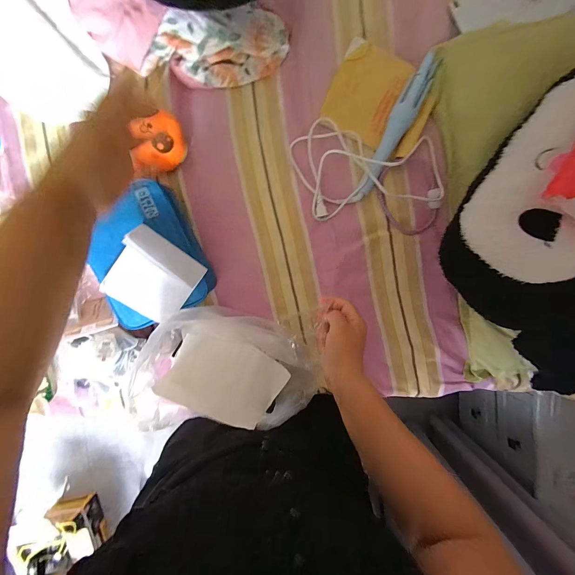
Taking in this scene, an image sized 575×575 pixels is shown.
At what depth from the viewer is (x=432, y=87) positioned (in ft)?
1.99

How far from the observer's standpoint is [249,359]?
23.15 inches

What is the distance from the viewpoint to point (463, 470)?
941 millimetres

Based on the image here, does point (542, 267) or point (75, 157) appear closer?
point (75, 157)

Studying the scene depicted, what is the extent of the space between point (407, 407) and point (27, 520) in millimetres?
1820

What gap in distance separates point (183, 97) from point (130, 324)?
50.9 cm

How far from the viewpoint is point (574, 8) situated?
0.55 meters

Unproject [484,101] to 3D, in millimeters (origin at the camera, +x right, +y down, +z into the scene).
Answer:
(390, -367, 569)

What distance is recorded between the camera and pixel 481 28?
58.8 cm

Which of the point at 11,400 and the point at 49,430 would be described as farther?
the point at 49,430

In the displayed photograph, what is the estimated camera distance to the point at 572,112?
1.430ft

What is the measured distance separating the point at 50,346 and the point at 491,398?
1.17 m

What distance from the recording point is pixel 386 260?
676mm

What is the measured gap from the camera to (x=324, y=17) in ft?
2.02

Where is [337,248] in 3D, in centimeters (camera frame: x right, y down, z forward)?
(11.5, -8.8, 65.5)

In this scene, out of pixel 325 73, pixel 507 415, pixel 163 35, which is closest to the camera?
pixel 163 35

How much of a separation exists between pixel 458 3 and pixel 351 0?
0.23m

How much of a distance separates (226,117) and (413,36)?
0.44m

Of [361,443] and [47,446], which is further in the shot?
[47,446]

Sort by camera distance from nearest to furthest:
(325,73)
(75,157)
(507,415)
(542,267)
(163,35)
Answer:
1. (75,157)
2. (542,267)
3. (163,35)
4. (325,73)
5. (507,415)

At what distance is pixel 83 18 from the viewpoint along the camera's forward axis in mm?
535

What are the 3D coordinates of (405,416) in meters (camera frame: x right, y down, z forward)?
(0.499, 0.547, 1.219)

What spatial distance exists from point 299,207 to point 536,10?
1.944 feet
